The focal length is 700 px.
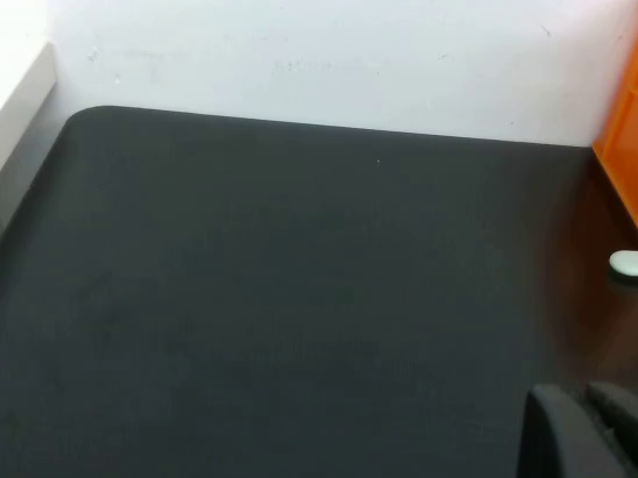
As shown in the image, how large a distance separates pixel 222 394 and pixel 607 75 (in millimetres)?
377

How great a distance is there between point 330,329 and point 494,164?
0.736 ft

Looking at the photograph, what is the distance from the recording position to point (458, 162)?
537mm

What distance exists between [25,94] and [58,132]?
0.078 m

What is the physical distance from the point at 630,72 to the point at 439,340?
0.871 feet

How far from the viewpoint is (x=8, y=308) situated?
1.236 feet

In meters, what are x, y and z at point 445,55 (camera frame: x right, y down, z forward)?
(0.093, -0.136, 0.527)

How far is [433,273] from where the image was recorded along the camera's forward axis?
43.2 centimetres

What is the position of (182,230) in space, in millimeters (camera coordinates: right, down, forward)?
(-86, -5, 442)

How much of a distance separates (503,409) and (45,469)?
0.218m

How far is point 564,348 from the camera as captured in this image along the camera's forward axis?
1.288ft

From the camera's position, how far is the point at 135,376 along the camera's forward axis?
1.144 feet

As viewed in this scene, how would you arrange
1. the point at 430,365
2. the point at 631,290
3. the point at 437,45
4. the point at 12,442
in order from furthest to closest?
the point at 437,45 > the point at 631,290 > the point at 430,365 > the point at 12,442

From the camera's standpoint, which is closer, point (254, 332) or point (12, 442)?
point (12, 442)

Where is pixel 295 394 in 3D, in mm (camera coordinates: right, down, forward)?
(-12, 78, 349)

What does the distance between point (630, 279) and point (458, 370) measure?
14.8cm

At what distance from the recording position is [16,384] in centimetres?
33.8

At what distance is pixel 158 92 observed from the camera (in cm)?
55.6

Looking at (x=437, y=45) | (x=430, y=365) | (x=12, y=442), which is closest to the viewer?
(x=12, y=442)

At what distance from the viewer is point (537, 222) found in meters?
0.484

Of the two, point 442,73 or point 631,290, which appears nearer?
point 631,290

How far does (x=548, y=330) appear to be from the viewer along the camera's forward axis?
0.402 m

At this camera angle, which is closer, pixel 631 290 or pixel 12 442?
pixel 12 442
